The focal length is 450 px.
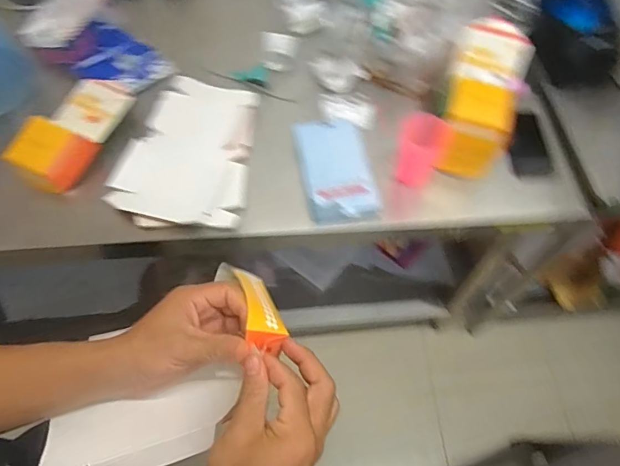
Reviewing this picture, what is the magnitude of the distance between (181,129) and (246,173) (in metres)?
0.164

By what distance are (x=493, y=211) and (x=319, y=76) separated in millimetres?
458

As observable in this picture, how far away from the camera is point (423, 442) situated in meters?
1.324

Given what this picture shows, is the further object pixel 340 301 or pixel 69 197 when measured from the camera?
pixel 340 301

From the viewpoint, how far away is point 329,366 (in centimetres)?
150.0

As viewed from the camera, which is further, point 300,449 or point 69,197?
point 69,197

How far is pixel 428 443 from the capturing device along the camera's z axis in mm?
1318

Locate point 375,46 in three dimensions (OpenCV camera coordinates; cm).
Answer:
(13.0, -36.6, 87.9)

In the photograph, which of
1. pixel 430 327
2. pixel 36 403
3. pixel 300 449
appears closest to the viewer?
pixel 300 449

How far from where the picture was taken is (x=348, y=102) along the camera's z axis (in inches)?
35.54

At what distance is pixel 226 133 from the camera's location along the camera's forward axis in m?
0.858

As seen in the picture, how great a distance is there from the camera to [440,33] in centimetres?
81.5

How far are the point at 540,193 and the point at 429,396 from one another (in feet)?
2.786

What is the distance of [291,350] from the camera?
40.1 cm

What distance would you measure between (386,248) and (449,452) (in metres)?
0.632

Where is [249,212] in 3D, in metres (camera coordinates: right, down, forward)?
(-0.104, -0.036, 0.781)

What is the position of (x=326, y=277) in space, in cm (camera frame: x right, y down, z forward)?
(5.2, 13.9, 137.9)

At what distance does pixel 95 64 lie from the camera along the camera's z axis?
93.6cm

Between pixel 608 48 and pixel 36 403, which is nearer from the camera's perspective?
pixel 36 403

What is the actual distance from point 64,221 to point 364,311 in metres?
0.838

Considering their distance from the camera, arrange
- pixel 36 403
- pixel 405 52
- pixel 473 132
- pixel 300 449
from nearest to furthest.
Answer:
pixel 300 449 < pixel 36 403 < pixel 473 132 < pixel 405 52

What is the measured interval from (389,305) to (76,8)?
106.2 cm

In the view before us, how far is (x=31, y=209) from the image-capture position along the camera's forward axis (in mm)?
768
